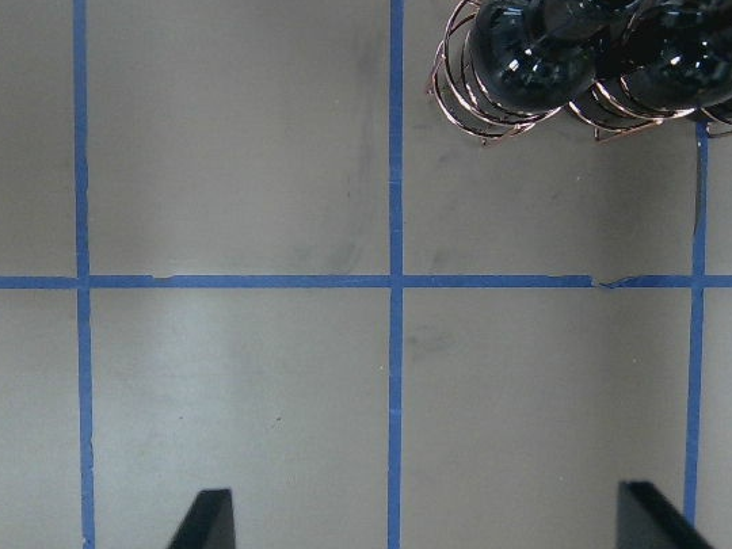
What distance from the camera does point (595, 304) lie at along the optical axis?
487mm

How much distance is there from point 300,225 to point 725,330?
0.34 meters

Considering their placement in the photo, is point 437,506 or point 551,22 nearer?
point 551,22

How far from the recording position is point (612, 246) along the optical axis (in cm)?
48.4

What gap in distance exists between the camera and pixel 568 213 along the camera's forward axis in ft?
1.58

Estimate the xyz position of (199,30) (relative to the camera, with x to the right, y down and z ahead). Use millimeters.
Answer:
(-126, -186, 476)

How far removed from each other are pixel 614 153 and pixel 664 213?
6.1cm

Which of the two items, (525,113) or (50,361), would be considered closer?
(525,113)

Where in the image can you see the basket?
(480,96)

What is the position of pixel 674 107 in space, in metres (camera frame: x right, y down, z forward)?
(0.170, -0.092, 0.340)

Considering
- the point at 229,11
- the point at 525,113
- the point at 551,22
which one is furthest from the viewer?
the point at 229,11

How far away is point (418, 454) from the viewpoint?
499mm

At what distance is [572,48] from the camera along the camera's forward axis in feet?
1.01

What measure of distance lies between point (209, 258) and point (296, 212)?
0.08 meters

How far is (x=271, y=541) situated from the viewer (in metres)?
0.51

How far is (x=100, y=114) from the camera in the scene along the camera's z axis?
482 mm

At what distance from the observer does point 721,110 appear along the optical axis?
16.29 inches

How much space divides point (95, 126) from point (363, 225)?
0.720 feet
